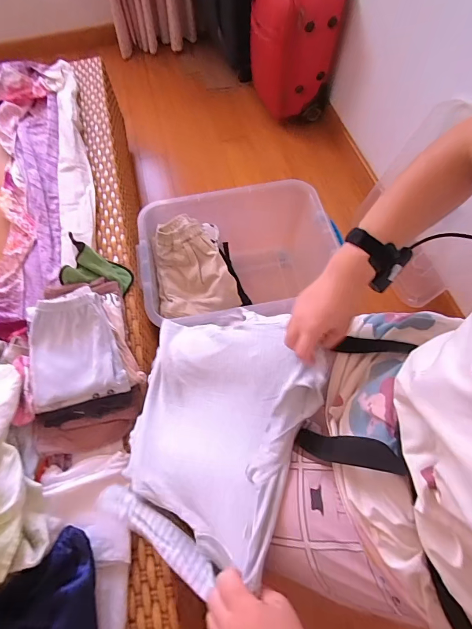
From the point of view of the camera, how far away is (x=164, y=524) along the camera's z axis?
520mm

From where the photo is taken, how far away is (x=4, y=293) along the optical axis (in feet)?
2.575

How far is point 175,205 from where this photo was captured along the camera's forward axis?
99.1cm

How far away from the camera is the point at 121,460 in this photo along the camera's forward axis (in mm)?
637

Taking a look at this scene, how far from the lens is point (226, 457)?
20.32 inches

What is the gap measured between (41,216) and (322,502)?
0.890 metres

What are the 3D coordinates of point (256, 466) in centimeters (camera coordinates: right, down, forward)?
(2.4, 19.3, 47.2)

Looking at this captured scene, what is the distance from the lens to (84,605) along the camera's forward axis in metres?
0.548

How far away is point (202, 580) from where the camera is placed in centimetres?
47.5

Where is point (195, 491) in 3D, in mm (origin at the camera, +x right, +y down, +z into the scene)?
(-58, 243, 507)

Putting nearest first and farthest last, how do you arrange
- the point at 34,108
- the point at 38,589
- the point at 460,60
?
1. the point at 38,589
2. the point at 460,60
3. the point at 34,108

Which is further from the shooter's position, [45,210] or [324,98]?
[324,98]

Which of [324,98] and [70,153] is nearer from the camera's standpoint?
[70,153]

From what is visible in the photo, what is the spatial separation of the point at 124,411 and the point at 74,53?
2166 millimetres

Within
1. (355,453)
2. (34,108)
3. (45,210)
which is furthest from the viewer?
(34,108)

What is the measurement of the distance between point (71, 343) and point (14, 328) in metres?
0.193

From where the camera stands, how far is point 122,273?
821 millimetres

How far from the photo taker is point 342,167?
5.081 feet

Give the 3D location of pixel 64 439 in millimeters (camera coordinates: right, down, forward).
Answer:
(-322, 229, 650)

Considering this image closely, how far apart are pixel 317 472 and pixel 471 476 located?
0.752 feet

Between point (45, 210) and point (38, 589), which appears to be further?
point (45, 210)

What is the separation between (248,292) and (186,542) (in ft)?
3.054

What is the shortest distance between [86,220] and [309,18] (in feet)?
3.562
